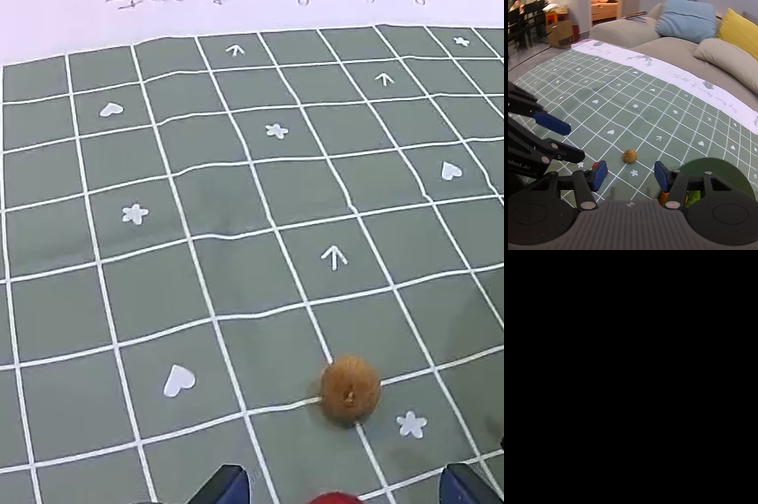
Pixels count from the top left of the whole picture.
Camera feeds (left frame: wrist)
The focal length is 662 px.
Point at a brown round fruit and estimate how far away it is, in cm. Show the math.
Pixel: (352, 388)
Edge pixels: (331, 421), (365, 361)
Span in pixels = √((365 - 331)² + (421 - 361)²) = 69 px
True span ≈ 3.0 cm
Distance = focal length × true span / span in pixels = 662 × 3.0 / 69 = 28.8 cm
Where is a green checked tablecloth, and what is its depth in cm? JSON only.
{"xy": [30, 280], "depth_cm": 29.9}
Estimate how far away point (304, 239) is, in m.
0.346
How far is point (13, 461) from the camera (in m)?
0.248
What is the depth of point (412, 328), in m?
0.327
